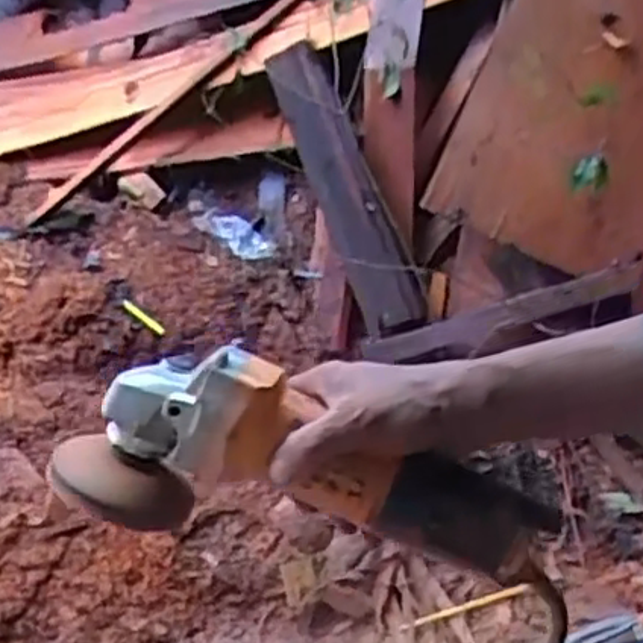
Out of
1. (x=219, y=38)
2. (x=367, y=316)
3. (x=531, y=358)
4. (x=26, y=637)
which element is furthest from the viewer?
(x=219, y=38)

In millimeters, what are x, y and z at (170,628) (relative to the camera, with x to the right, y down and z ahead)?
(-241, 491, 1456)

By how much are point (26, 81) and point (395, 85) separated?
35.08 inches

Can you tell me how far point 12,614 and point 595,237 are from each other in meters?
1.163

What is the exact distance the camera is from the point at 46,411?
157.3cm

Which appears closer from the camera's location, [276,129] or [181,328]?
[181,328]

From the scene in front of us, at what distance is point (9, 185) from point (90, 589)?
89.7cm

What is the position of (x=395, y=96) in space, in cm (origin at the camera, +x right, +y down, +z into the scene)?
(13.5, -41.2, 166.1)

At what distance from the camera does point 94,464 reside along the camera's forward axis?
0.535 meters

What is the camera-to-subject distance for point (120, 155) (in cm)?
185.8

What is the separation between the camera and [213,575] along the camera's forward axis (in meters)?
1.482

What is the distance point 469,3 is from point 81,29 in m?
0.874

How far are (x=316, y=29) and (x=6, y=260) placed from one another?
740mm

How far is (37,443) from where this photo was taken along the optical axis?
1.548m

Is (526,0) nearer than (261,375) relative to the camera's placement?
No

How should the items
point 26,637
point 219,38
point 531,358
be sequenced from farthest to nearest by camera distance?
point 219,38
point 26,637
point 531,358

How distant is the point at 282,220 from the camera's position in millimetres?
1767

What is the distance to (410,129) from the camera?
5.576 feet

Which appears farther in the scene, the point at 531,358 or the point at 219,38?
the point at 219,38

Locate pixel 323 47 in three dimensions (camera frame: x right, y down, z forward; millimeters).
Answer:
(4, -513, 1702)

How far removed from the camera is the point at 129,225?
5.955 feet

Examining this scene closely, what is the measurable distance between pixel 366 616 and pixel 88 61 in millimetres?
1318

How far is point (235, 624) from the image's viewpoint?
4.789 ft
